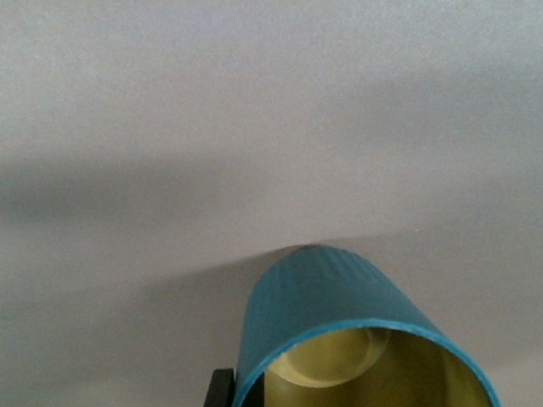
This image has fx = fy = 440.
**Question:** Tell me how far into the scene the teal ribbed cup @ [328, 304] sits, measured from the camera. Give it in inches. Number only.
**Answer:** 5.4

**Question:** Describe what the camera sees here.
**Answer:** A teal ribbed cup with a yellowish inside sits at the bottom of the view, partly cut off by the edge. Small dark parts show beside it, and the rest is a plain greyish surface with soft shadows.

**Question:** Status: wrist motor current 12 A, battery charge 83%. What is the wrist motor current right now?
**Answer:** 12 A

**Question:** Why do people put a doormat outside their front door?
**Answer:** It lets people wipe dirt and water off their shoes before going in.

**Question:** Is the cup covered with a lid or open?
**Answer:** The cup is open, and its inside can be seen.

